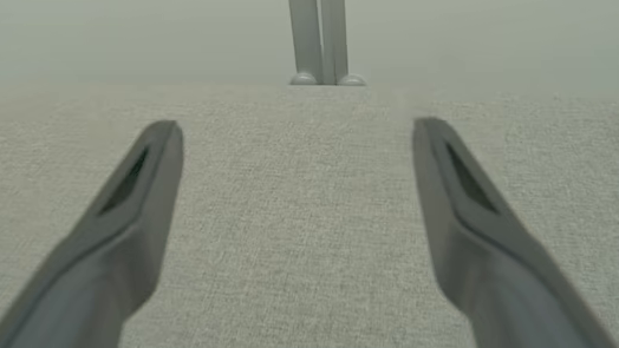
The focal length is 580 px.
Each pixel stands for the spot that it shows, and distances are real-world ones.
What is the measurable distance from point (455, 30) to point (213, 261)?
21.02 inches

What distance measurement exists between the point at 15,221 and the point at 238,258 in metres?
0.146

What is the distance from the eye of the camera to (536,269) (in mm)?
77

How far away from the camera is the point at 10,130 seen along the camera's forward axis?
1.491 feet

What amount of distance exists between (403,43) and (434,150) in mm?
685

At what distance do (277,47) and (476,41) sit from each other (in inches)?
10.47

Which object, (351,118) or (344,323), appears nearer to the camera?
(344,323)

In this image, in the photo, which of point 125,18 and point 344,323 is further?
point 125,18

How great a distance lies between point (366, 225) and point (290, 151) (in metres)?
0.091

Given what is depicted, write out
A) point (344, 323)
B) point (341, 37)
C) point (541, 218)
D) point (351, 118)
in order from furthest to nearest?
point (341, 37) → point (351, 118) → point (541, 218) → point (344, 323)

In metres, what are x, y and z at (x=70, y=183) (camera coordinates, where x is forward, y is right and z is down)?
(0.376, -0.155, 0.006)

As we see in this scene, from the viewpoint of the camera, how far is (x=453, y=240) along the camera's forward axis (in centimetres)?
8.6

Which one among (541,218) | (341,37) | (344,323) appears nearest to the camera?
(344,323)

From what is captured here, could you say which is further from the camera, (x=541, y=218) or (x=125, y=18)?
(x=125, y=18)

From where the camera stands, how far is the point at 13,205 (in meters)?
0.361

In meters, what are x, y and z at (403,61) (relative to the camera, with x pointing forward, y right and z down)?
(0.770, 0.125, -0.149)

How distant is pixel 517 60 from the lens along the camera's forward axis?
0.738m

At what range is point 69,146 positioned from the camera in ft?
1.375

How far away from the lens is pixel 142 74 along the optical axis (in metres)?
0.875

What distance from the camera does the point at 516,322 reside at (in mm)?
73

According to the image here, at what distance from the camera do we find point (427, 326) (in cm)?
26.8

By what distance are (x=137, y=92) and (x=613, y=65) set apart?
1.869ft

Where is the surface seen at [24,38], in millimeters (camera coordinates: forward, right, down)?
(880, -452, -213)
